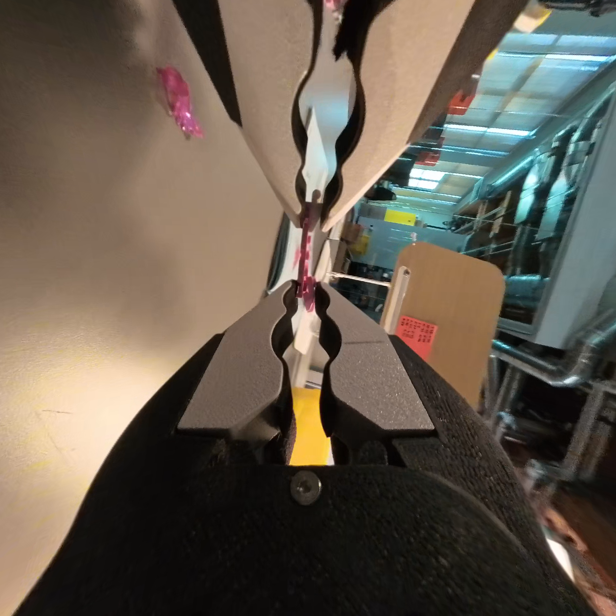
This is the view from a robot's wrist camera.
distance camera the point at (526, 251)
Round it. Somewhere near 379 centimeters.
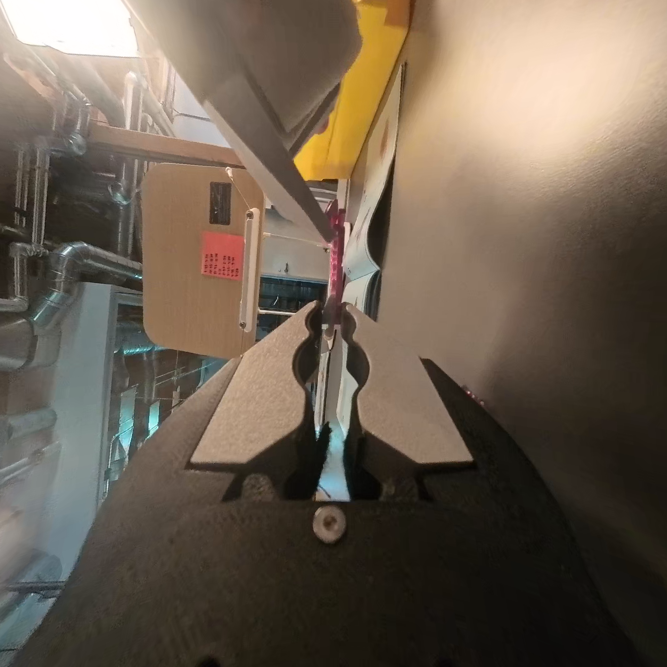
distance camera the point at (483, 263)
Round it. Somewhere near 12 centimeters.
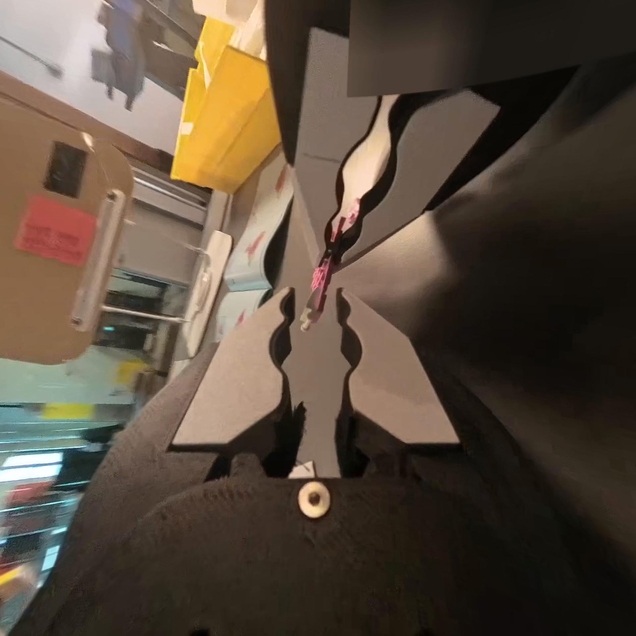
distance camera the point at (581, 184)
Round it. Somewhere near 10 centimeters.
